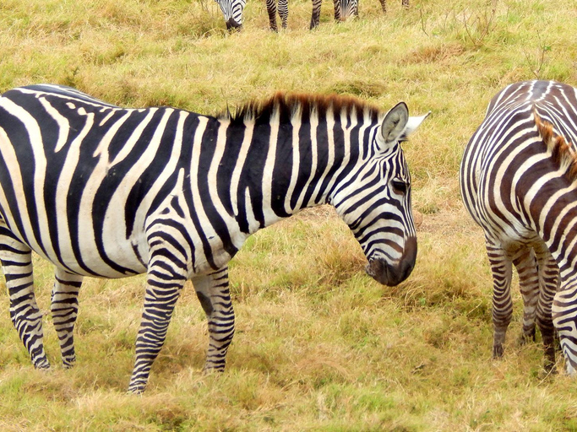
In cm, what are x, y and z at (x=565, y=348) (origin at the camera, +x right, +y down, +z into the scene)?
(166, 80, 937)

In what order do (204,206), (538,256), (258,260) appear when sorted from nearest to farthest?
(204,206) < (538,256) < (258,260)

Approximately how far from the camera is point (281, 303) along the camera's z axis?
1240cm

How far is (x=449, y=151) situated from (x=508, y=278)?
5.39 meters

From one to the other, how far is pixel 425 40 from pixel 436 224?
7.35 metres

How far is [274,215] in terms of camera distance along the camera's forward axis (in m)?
9.01

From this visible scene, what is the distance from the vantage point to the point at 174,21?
24.7 m

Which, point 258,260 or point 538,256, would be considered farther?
point 258,260

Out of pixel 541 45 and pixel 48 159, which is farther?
pixel 541 45

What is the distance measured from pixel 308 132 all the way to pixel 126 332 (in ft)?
10.2

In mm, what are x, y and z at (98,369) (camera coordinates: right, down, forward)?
(-1254, 1012, 10319)

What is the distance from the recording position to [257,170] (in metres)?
8.91

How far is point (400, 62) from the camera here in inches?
816

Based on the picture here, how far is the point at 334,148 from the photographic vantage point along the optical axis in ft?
28.8

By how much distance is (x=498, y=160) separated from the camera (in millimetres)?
10391

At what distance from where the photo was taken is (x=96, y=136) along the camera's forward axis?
919 cm

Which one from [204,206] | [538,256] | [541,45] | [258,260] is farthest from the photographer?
[541,45]

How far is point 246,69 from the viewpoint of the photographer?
2050 cm

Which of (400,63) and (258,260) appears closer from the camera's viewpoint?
(258,260)

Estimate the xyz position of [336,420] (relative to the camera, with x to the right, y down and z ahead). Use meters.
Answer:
(0.27, 1.15, 8.75)

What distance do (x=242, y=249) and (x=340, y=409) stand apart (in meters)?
4.96

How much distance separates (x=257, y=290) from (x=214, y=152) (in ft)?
13.1

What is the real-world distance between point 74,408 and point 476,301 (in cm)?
445
